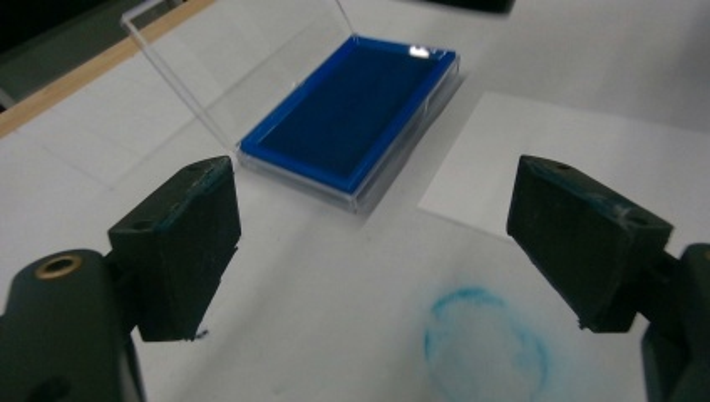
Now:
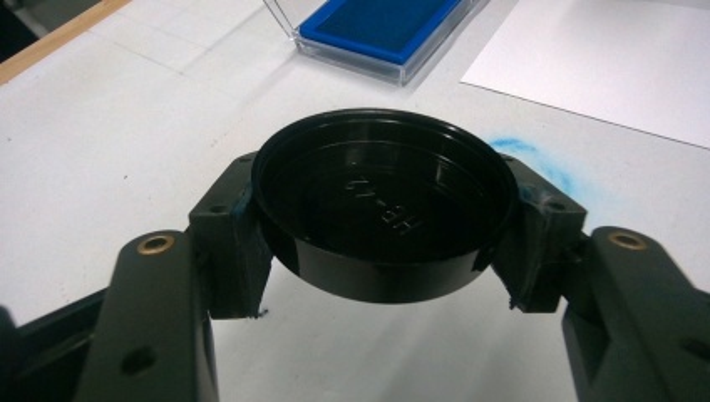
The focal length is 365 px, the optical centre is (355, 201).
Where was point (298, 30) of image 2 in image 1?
[239, 146]
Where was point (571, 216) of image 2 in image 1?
on the gripper
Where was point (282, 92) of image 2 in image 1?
hidden
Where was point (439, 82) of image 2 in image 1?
[394, 209]
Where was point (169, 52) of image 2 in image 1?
[102, 161]
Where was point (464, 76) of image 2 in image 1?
[421, 201]
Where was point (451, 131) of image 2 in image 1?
moved
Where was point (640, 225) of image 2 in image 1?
out of view
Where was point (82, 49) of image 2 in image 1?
[5, 154]
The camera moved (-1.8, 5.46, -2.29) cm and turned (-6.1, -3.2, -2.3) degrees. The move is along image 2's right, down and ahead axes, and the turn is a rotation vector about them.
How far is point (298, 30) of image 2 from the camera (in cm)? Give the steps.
In image 1: (239, 146)
Lens distortion: small
Without the rotation = (239, 146) rotated by (6.1, 3.2, 2.3) degrees = (262, 102)
Parallax in y = 102 - 30 = 72 px
Pixels from centre = 102 - 201 = -99 px
Depth = (focal length × move down - pixels from centre × move ahead) / parallax = (365 × 5.46 - (-99) × (-2.29)) / 72 = (1992.9 - 226.71) / 72 = 1766.19 / 72 = 24.5 cm
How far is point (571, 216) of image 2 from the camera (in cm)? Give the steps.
In image 1: it moves with the camera, so can't triangulate
Depth ≈ 7.0 cm
